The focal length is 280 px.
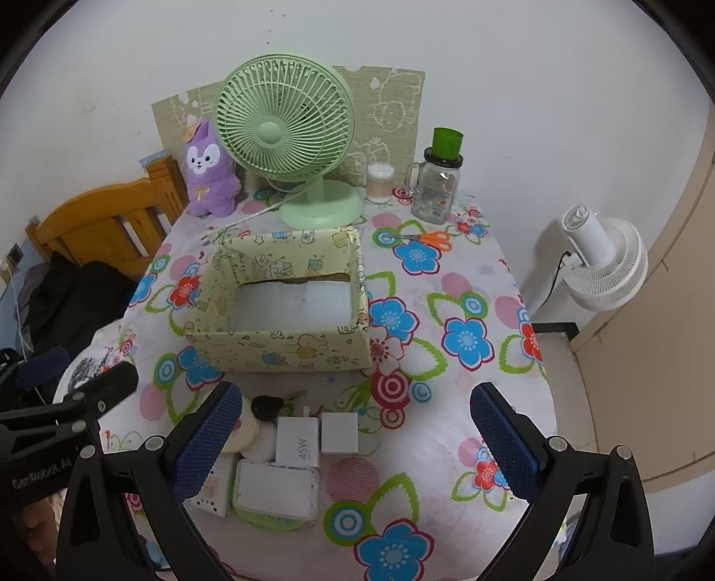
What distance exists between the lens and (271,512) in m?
0.206

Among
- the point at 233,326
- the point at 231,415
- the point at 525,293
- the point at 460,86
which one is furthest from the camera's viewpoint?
the point at 525,293

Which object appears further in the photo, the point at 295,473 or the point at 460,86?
the point at 460,86

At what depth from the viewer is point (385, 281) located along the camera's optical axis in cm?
42.9

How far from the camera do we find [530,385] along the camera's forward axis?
32.3cm

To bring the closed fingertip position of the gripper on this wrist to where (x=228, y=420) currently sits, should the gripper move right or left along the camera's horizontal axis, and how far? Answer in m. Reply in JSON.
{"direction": "left", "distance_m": 0.051}

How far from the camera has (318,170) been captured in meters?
0.390

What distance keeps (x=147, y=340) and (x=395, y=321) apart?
0.401 metres

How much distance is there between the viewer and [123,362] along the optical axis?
0.358 feet

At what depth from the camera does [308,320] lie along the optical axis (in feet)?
1.240

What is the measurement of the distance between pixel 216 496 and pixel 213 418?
246 mm

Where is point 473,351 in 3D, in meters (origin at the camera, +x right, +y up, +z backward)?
(0.164, -0.064, -0.357)

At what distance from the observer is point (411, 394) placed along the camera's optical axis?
323 millimetres

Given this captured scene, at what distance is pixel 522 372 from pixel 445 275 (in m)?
0.201

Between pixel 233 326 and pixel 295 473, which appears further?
pixel 233 326

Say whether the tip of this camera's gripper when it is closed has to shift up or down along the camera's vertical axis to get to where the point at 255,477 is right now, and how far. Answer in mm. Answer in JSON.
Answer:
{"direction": "down", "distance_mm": 138}

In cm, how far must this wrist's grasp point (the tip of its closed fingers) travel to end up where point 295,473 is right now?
18.0

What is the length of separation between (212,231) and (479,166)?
24.51 inches

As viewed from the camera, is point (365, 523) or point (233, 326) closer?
point (365, 523)

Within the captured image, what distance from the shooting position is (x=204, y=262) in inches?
18.06

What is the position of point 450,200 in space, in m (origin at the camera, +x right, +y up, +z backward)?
(0.178, 0.197, -0.470)

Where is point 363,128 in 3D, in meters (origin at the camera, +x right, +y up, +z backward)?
(0.016, 0.373, -0.495)

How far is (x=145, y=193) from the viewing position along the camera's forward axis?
519 mm

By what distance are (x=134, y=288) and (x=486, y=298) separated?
108.6cm

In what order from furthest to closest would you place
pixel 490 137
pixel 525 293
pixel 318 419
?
pixel 525 293 → pixel 490 137 → pixel 318 419

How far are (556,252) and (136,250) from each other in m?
1.437

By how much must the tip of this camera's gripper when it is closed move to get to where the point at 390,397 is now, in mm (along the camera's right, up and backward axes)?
(41, -76, -192)
